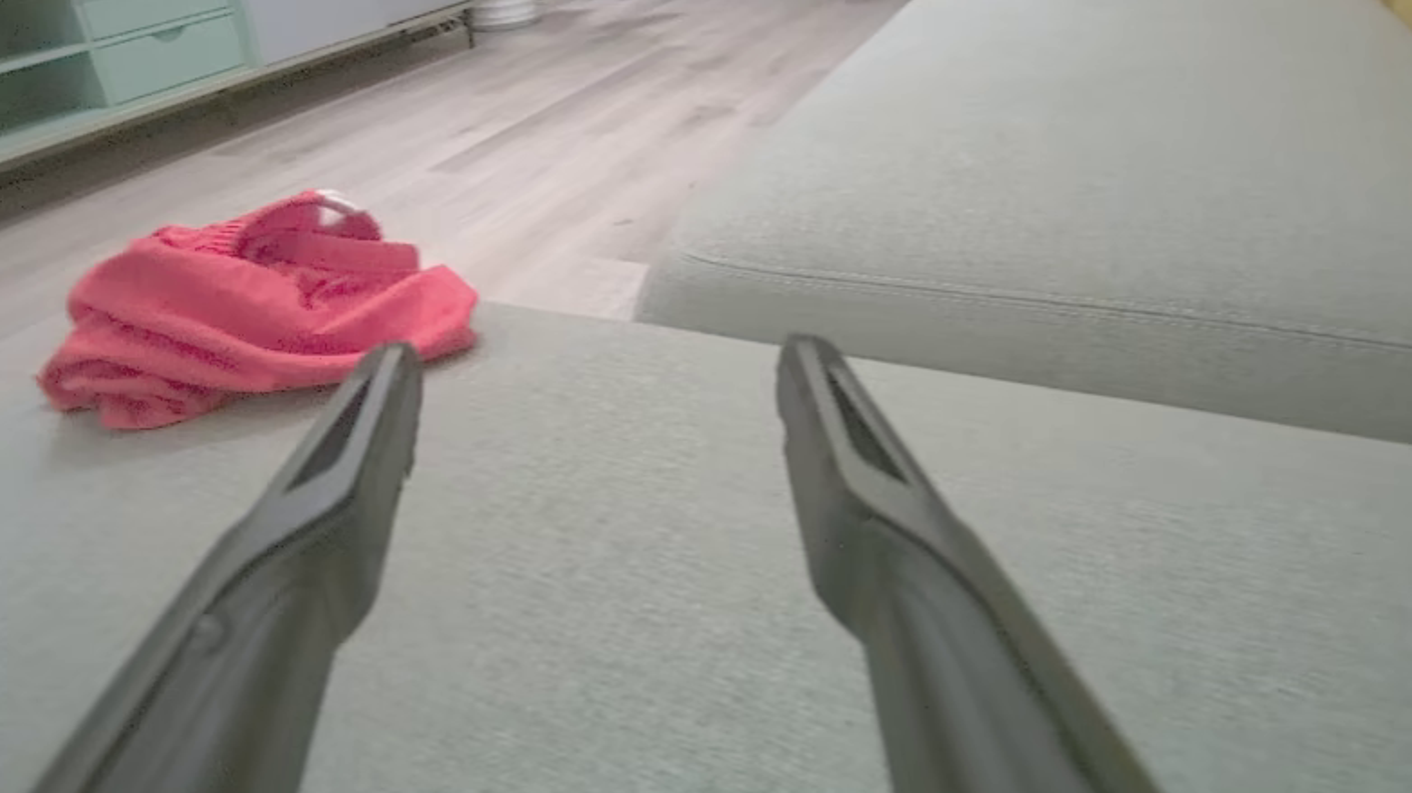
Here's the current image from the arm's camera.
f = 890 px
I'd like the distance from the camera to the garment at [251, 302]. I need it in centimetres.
38.2 cm.
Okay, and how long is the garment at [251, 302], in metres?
0.168 m.
